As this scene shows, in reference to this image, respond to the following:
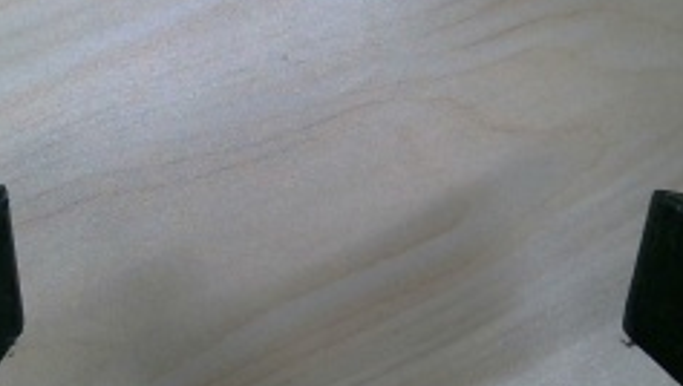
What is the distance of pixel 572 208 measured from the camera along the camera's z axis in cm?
12.7

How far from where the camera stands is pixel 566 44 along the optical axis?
131 millimetres

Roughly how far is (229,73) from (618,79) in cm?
7.8

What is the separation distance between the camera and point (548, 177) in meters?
0.128

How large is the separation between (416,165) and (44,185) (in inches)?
2.90

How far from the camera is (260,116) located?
0.124 metres

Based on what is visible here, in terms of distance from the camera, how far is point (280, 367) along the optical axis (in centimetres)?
11.8

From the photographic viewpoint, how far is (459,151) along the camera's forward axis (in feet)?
0.415

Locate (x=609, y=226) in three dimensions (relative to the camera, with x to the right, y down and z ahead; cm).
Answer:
(5.2, 0.7, 12.7)

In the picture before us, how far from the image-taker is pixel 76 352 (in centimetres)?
11.5

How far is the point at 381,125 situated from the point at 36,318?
0.255 feet

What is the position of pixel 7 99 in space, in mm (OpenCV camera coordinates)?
(-67, -19, 120)

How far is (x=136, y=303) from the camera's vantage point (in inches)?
4.61

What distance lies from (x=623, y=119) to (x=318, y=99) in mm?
61

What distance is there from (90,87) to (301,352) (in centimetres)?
6.7

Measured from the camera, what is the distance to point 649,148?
0.427 ft

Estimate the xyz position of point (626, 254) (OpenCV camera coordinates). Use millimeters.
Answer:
(55, 12, 127)

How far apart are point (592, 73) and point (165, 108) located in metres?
0.086
